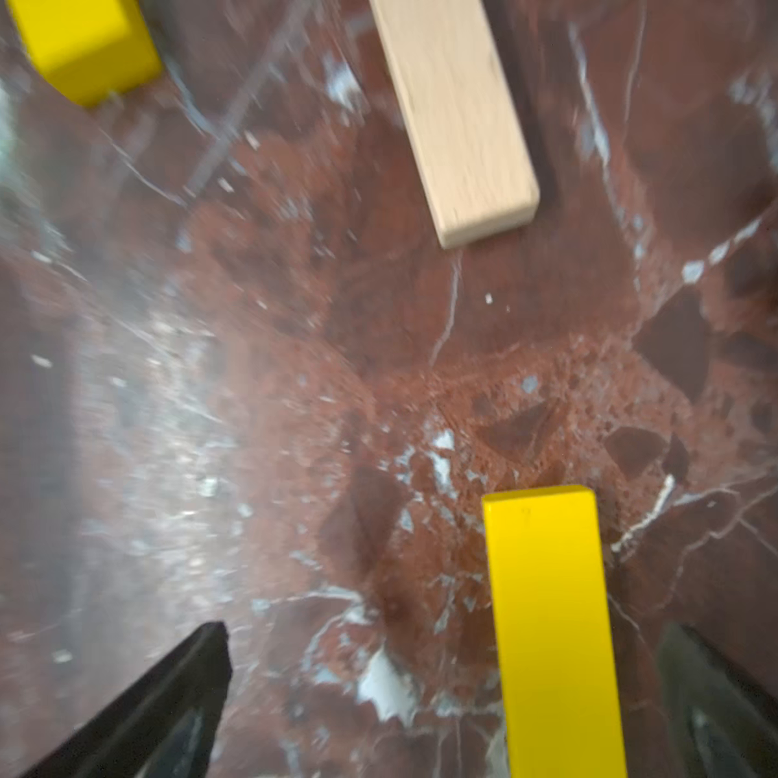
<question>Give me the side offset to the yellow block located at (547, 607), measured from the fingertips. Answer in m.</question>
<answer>Centering the tool tip on the yellow block located at (547, 607) calls for a sideways translation of 0.027 meters right.</answer>
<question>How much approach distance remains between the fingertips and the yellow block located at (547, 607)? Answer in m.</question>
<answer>Depth-wise, along the approach, the yellow block located at (547, 607) lies in front of the fingers by 0.017 meters.</answer>
